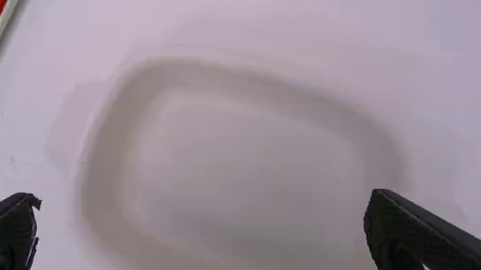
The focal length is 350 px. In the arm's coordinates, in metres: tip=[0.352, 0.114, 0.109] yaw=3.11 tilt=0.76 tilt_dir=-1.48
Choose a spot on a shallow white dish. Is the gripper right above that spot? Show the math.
Shallow white dish: pixel (243, 160)
Where the gripper would land: (230, 199)
Error right in the picture ≈ 0.009 m
Error up in the picture ≈ 0.024 m
Picture right, in the arm's axes = (cos(yaw), sin(yaw)) = (cos(3.11), sin(3.11)) = (-1.000, 0.032)
Picture up, in the arm's axes = (-sin(yaw), cos(yaw)) = (-0.032, -1.000)
Move = error right × picture right + error up × picture up = 0.009 × (-1.000, 0.032) + 0.024 × (-0.032, -1.000) = (-0.010, -0.024) m
Goal = tip + move = (0.352, 0.114) + (-0.010, -0.024) = (0.342, 0.090) m
Distance to move = √((-0.010)² + (-0.024)²) = 0.026 m
Lined up (within 0.02 m)? 0.026 ≥ 0.02, so no
